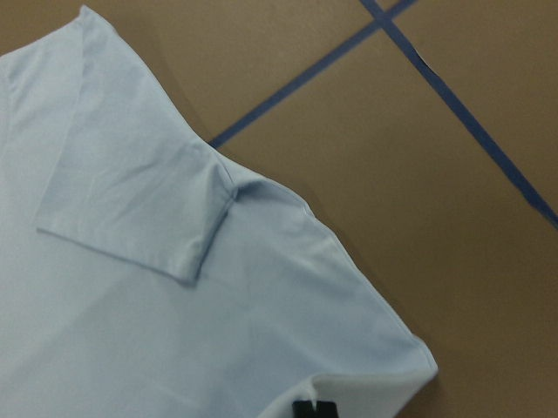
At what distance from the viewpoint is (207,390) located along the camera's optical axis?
329mm

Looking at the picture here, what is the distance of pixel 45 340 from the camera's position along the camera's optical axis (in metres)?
0.37

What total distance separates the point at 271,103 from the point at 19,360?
0.33 meters

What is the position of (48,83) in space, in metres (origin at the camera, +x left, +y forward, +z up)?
(0.241, 0.418, 0.130)

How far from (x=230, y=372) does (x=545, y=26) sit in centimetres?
37.4

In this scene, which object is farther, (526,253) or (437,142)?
(437,142)

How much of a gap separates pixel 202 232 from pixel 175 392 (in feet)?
0.44

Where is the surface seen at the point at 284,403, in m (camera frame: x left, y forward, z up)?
(-0.002, 0.172, -0.084)

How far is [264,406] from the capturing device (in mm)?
317

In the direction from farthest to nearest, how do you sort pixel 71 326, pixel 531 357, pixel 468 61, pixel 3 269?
pixel 3 269, pixel 71 326, pixel 468 61, pixel 531 357

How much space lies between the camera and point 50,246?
0.39m

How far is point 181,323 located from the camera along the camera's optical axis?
0.34 m

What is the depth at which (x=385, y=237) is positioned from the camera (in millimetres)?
319

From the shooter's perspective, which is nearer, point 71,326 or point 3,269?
point 71,326

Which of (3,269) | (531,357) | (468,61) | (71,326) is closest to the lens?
(531,357)

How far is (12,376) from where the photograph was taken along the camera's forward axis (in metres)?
0.37

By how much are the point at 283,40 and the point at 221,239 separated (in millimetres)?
189

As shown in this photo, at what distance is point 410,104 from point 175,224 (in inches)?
8.84

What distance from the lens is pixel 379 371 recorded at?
0.30 meters

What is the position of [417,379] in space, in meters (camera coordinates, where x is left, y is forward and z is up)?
(-0.099, 0.292, -0.125)

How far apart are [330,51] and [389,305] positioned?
221 mm

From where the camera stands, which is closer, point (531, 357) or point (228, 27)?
point (531, 357)

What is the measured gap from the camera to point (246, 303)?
334 mm
